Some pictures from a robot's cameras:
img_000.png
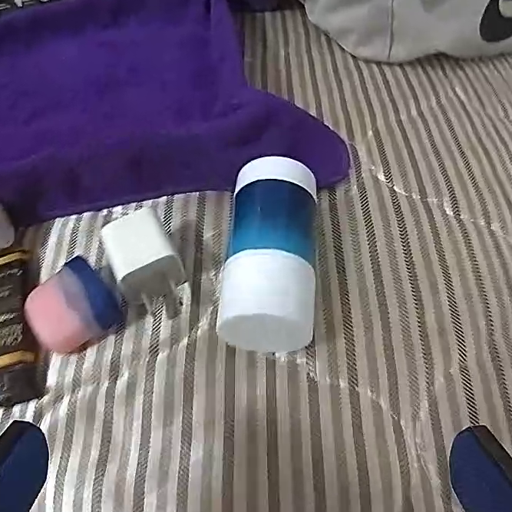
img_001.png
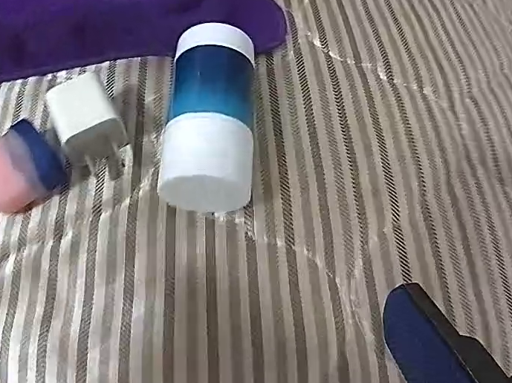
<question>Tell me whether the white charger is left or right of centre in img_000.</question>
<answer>left</answer>
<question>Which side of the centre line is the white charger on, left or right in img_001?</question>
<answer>left</answer>
